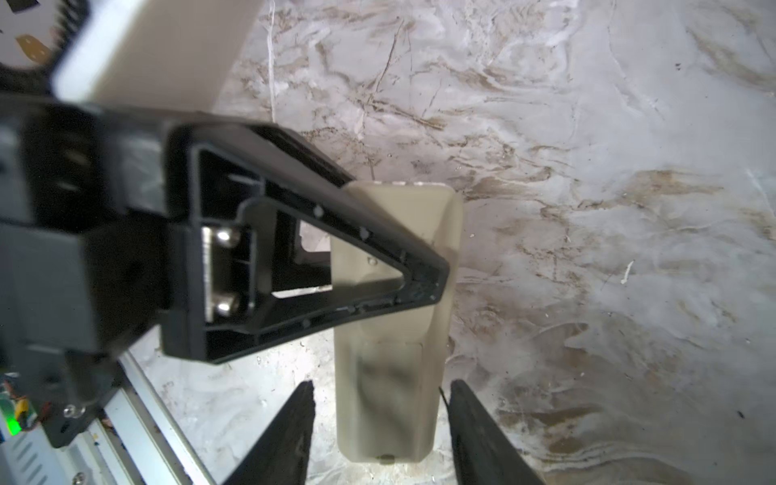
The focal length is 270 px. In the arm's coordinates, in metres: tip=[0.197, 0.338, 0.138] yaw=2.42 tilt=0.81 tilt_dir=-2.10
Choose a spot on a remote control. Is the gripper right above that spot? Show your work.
Remote control: at (390, 378)
Where the gripper would land: (388, 386)
Error right in the image ≈ 0.002 m
Error up in the image ≈ 0.003 m
Image right, in the arm's axes = (cos(yaw), sin(yaw)) = (cos(2.42), sin(2.42)) = (-0.751, 0.661)
Image up, in the arm's axes = (-sin(yaw), cos(yaw)) = (-0.661, -0.751)
Move = error right · image right + error up · image up = 0.002 · (-0.751, 0.661) + 0.003 · (-0.661, -0.751) = (-0.003, -0.001) m
Target = tip + move = (0.197, 0.338) + (-0.003, -0.001) = (0.194, 0.337) m
Distance to move = √((-0.003)² + (-0.001)²) = 0.003 m
Lined up (within 0.02 m)? 0.003 < 0.02, so yes
